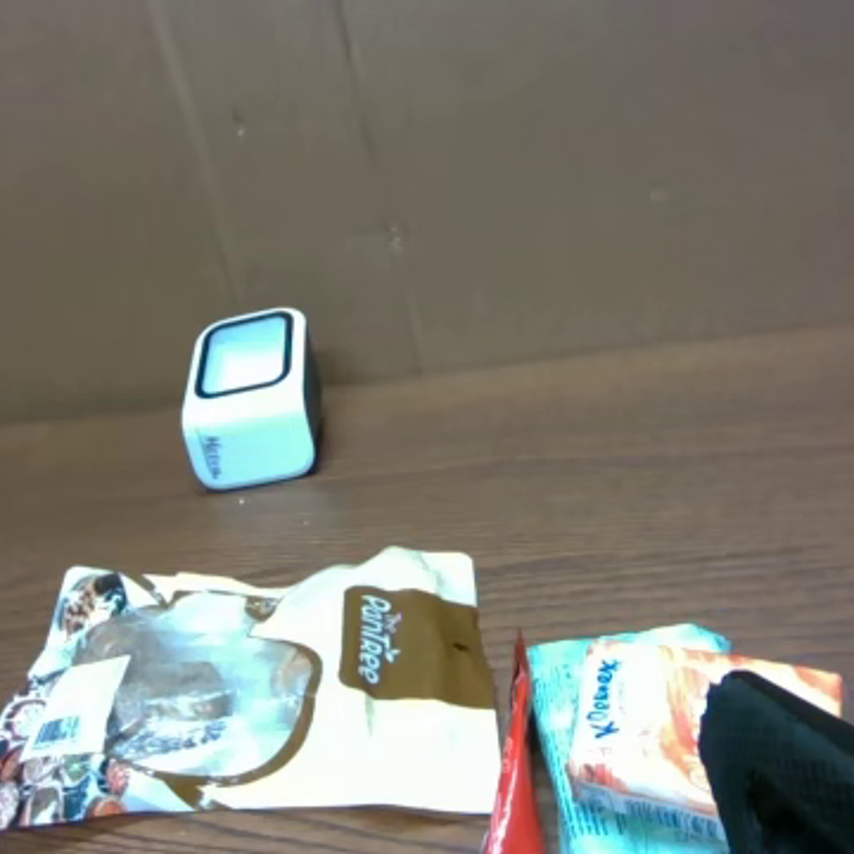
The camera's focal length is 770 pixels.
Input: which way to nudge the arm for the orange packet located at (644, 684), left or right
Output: right
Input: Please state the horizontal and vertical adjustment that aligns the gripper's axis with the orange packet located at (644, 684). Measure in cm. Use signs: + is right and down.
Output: 9.7, 10.6
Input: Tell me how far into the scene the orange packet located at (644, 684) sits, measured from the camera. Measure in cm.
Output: 24.5
